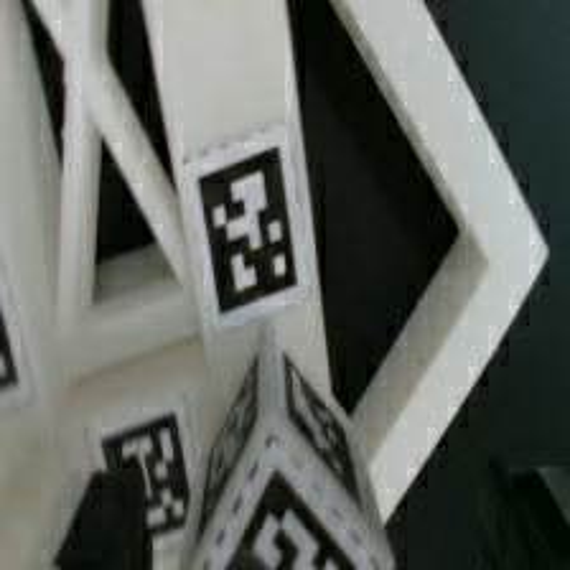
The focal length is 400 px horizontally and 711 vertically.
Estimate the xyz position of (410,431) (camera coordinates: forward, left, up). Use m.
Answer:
(0.189, -0.057, -0.040)

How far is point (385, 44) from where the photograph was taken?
0.512 ft

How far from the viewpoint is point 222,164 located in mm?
94

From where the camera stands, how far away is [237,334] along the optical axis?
100 millimetres

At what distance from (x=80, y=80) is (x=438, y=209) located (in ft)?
0.529

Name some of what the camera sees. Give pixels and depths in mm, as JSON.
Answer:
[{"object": "chair", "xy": [243, 230], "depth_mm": 96}]

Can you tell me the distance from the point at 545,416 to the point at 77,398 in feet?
0.775

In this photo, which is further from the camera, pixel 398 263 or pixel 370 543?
pixel 398 263

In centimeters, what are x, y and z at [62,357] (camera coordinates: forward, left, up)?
(10.6, 6.0, -1.1)

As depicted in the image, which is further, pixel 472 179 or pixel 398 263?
pixel 398 263

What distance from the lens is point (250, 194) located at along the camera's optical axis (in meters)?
0.095

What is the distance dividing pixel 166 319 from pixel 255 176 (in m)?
0.034

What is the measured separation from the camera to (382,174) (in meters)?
0.194

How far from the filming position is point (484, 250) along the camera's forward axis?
0.174 m

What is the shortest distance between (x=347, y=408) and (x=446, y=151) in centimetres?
9.2

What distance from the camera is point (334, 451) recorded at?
85 mm

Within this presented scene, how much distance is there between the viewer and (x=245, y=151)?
0.307 feet

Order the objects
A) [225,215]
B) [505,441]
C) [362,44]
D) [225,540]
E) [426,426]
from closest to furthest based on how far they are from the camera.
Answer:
1. [225,540]
2. [225,215]
3. [362,44]
4. [426,426]
5. [505,441]
